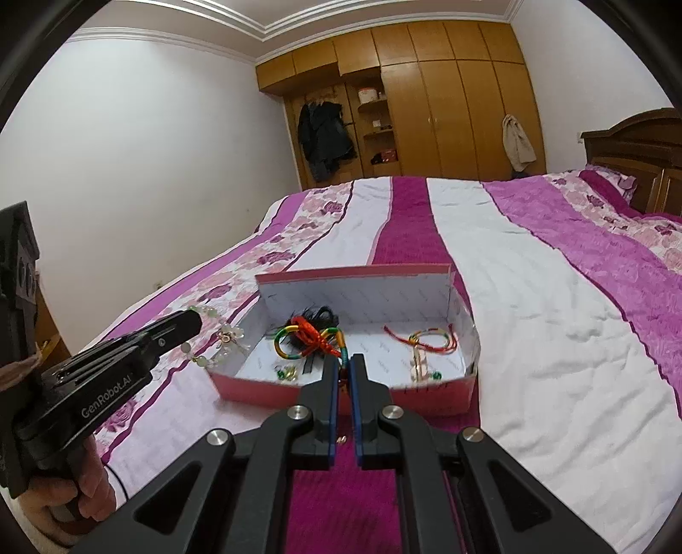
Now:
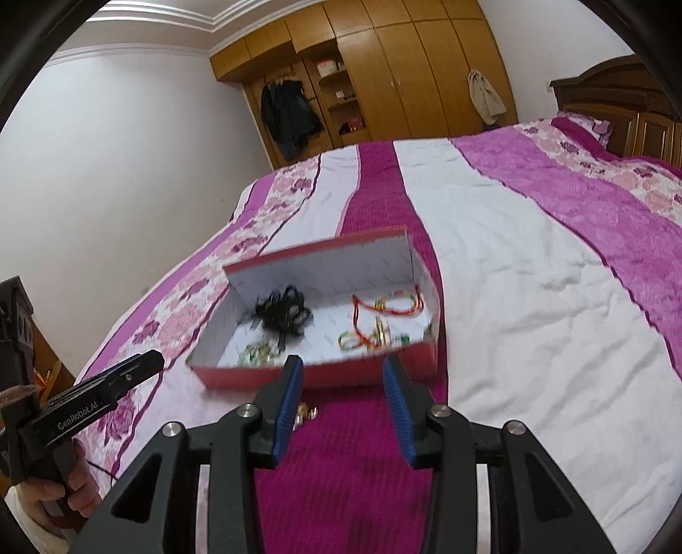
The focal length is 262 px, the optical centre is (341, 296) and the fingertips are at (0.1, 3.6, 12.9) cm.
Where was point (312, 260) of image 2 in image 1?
[352, 284]
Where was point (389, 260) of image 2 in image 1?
[428, 295]
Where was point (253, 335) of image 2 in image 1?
[278, 350]
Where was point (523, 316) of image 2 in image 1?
[550, 363]
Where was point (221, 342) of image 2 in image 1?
[242, 352]
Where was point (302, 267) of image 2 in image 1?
[339, 290]
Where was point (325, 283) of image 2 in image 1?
[360, 310]
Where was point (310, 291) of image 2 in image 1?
[342, 316]
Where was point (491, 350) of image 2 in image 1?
[521, 393]
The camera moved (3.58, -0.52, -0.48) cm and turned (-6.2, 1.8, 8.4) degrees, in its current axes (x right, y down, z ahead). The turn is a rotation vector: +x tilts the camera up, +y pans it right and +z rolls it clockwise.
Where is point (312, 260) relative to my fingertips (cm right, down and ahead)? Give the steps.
Same point in image 1: (352, 284)
Lens distortion: small
Without the rotation = (352, 284) rotated by (6.2, -1.8, -8.4) degrees = (340, 255)
Shift in x = 340 - 312 = 28 px
Pixels from centre = 340 - 341 = -1 px
Depth = (focal length × move right - pixels from centre × move ahead) / shift = (262 × 3.58 - (-1) × (-0.48)) / 28 = (937.96 - 0.48) / 28 = 937.48 / 28 = 33.5 cm
Right of the camera = (x - centre x) × depth / focal length = (312 - 341) × 33.5 / 262 = -3.7 cm
Down from the camera = (y - centre y) × depth / focal length = (260 - 296) × 33.5 / 262 = -4.6 cm
Offset = (right, down, depth) - fingertips = (-3.7, -4.6, 33.5) - (0.1, 3.6, 12.9) = (-3.8, -8.2, 20.6) cm
Between the fingers? no
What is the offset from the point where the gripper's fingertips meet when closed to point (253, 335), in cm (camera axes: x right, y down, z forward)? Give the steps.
Same point in image 1: (278, 350)
Lens distortion: too large to triangulate
Depth ≈ 34.8 cm
Right of the camera ≈ -12.2 cm
Down from the camera ≈ 5.4 cm
Offset = (right, down, depth) - fingertips = (-12.2, 5.4, 34.8) - (0.1, 3.6, 12.9) = (-12.3, 1.8, 21.9) cm
Between the fingers? no
